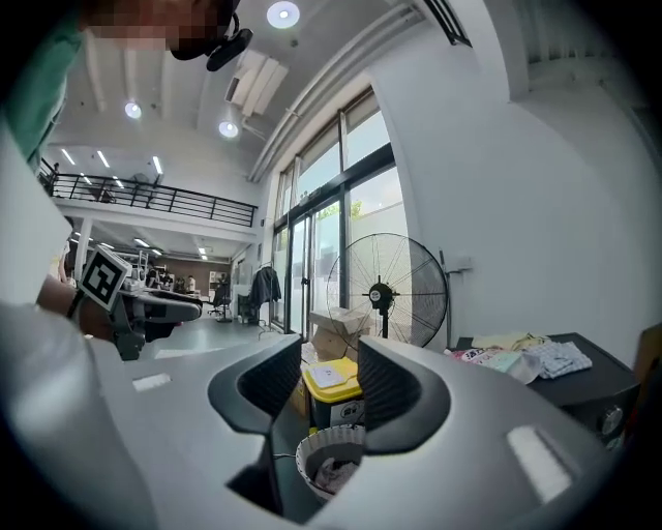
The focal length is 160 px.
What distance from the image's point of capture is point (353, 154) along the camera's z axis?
6.988 feet

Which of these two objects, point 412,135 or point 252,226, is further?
point 252,226

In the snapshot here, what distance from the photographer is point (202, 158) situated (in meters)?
3.523

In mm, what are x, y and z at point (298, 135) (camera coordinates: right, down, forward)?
(-655, -2847, 3009)

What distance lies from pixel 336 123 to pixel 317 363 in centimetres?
386.5

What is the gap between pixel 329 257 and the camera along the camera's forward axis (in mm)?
2292

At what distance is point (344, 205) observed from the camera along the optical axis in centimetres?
208.1

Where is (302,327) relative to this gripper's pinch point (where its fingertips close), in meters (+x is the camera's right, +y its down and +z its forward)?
(-0.404, 1.094, 2.382)

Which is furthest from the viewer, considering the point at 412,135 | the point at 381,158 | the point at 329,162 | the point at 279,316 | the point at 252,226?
the point at 252,226

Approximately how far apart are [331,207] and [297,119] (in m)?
2.424

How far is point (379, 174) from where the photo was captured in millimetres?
1752

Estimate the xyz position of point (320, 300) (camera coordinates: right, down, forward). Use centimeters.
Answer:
(-10.7, 63.7, 235.8)

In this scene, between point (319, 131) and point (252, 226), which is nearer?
point (319, 131)

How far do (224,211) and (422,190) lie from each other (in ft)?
16.013

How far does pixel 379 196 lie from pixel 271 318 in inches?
131.31

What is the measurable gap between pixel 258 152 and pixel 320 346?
18.265 feet

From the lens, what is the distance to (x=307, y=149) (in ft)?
11.057

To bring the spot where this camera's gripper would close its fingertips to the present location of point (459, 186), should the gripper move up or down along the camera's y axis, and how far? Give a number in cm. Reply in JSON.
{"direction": "up", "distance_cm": 55.2}

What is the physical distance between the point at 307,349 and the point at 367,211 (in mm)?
1681

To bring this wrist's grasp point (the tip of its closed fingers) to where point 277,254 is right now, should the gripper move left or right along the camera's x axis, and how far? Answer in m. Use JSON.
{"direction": "left", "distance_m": 1.194}

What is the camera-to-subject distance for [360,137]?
2.049m

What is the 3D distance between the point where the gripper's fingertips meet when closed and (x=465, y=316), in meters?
1.133

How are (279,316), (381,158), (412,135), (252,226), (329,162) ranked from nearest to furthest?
(412,135)
(381,158)
(329,162)
(279,316)
(252,226)

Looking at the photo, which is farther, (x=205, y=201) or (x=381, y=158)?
(x=205, y=201)

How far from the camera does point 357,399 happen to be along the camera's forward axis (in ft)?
2.280

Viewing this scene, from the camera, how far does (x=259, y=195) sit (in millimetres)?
4711

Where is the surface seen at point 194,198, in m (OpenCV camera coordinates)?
(-3.757, -1.739, 3.506)
